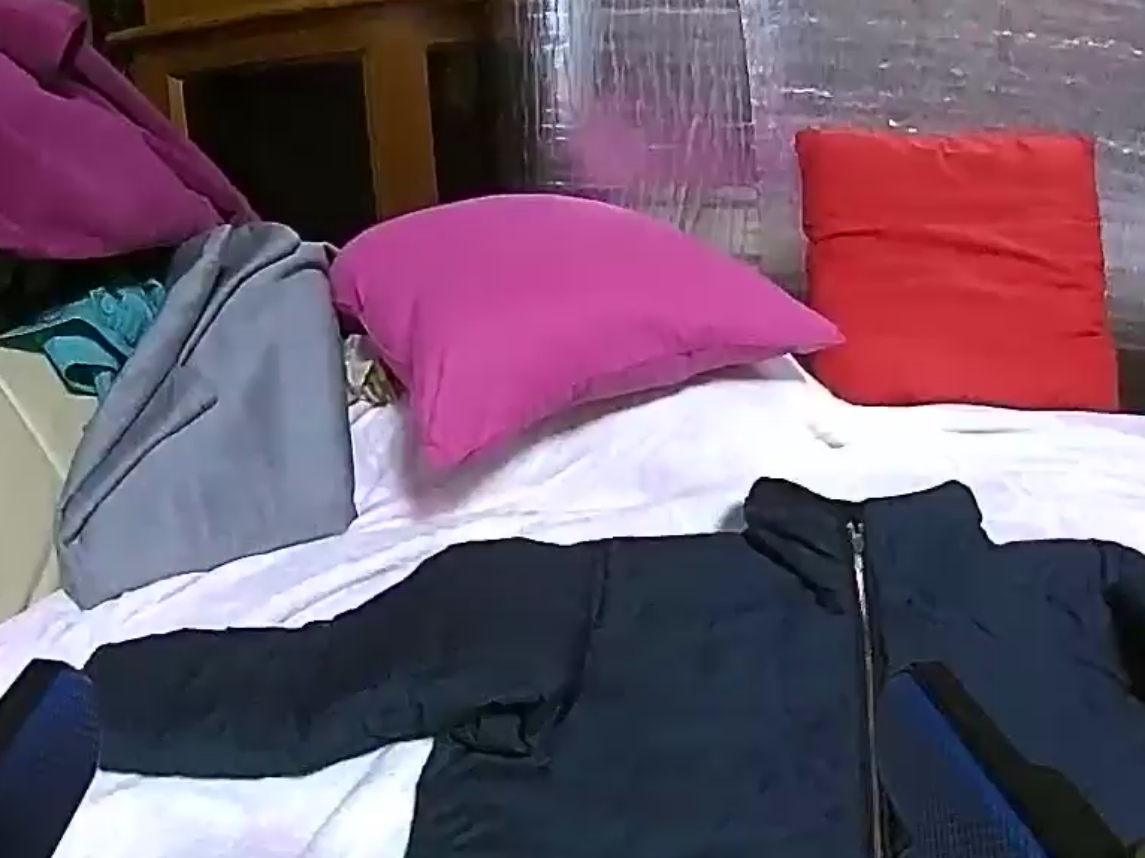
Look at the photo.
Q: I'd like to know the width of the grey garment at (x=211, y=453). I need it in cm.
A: Roughly 23.4 centimeters.
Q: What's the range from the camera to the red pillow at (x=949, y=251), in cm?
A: Roughly 98.6 centimeters.
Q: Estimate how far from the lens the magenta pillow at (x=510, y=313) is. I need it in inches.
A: Roughly 29.5 inches.
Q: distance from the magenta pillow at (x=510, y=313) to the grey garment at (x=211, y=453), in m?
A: Roughly 0.283 meters.
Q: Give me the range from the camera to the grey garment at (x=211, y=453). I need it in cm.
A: Roughly 77.0 centimeters.
